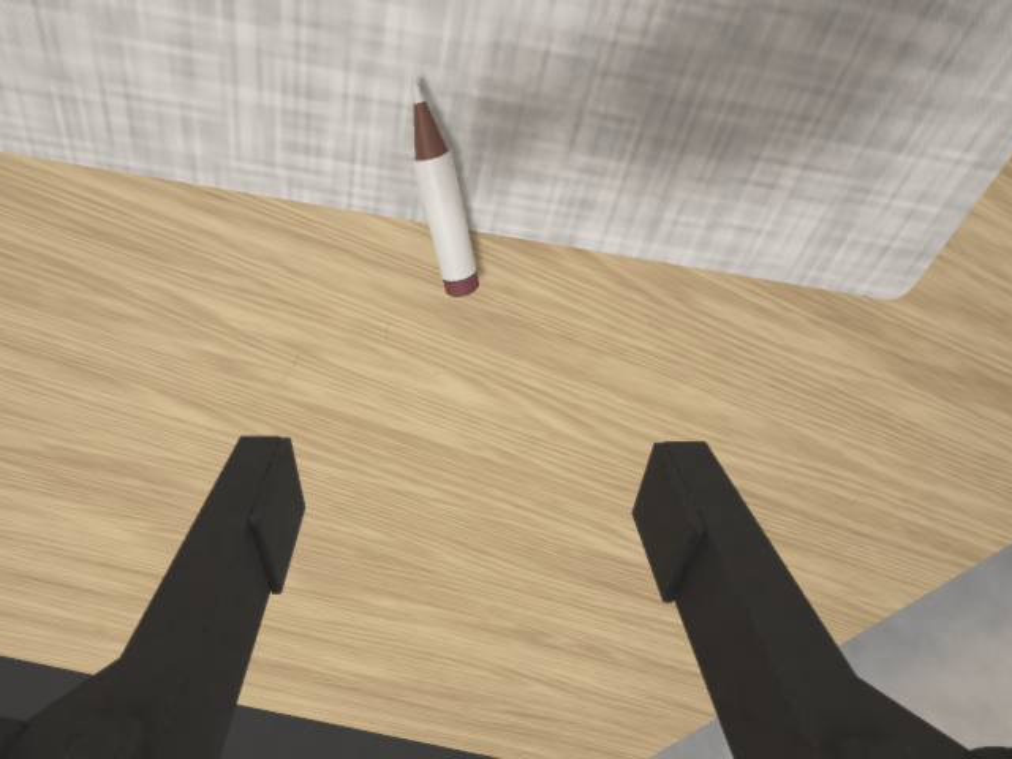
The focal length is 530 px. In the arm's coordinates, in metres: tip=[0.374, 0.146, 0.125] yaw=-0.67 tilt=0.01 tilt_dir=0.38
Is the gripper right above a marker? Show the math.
Marker: at (441, 201)
Going straight down, the gripper lands at: (456, 218)
Gap right in the image ≈ -0.006 m
Gap up in the image ≈ 0.008 m
Image right, in the arm's axes = (cos(yaw), sin(yaw)) = (cos(-0.67), sin(-0.67)) = (0.784, -0.621)
Image up, in the arm's axes = (-sin(yaw), cos(yaw)) = (0.621, 0.784)
Move = gap right · image right + gap up · image up = -0.006 · (0.784, -0.621) + 0.008 · (0.621, 0.784) = (0.000, 0.010) m
New position = tip + move = (0.374, 0.146) + (0.000, 0.010) = (0.374, 0.156) m
Distance to move = √(0.000² + 0.010²) = 0.010 m
Lined up (within 0.02 m)? 0.010 < 0.02, so yes
